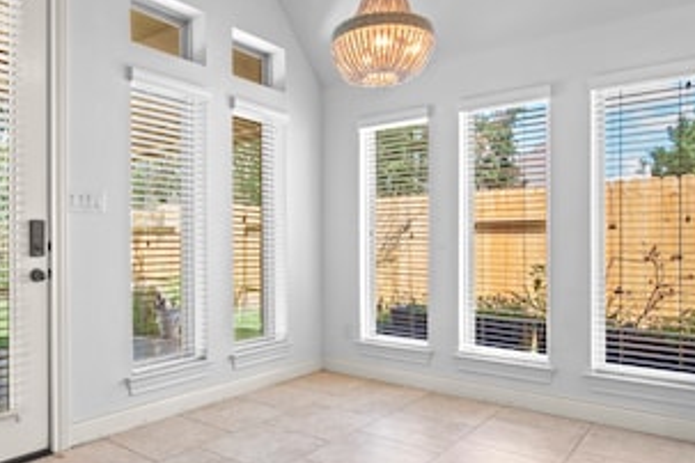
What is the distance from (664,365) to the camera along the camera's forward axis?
11.9 ft

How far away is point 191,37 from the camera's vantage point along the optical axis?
12.3 ft

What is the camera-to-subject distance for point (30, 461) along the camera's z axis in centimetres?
267

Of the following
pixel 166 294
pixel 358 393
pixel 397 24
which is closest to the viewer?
pixel 397 24

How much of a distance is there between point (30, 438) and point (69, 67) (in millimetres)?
1972

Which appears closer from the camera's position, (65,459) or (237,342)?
(65,459)

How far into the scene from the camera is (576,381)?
12.6 ft

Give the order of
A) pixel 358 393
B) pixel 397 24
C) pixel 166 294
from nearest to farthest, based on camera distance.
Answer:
pixel 397 24
pixel 166 294
pixel 358 393

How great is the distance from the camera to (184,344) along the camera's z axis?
3665mm

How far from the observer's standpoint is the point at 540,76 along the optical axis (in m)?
3.95

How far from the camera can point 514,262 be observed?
412 centimetres

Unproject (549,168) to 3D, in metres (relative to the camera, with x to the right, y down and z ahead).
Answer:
(1.29, -0.42, 3.92)

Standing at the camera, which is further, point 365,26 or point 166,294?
point 166,294

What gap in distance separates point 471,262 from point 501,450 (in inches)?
56.8

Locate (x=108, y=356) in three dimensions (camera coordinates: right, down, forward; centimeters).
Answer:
(-140, 72, 308)

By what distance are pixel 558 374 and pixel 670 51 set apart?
2087 millimetres

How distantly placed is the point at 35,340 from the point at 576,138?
3454 millimetres

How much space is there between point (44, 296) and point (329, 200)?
2616 millimetres

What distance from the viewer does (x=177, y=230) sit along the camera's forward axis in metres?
3.59

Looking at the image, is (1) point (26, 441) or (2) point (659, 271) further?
(2) point (659, 271)

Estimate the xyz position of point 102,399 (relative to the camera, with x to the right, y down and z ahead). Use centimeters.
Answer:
(-142, 96, 304)

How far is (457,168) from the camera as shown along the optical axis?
167 inches

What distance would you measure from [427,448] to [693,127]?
241cm
